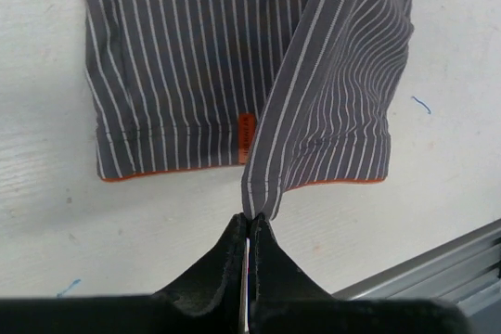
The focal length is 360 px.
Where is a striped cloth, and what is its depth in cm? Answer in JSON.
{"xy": [217, 31], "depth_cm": 18.8}
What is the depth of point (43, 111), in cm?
17.0
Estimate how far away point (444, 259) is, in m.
0.327
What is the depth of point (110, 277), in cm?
20.7
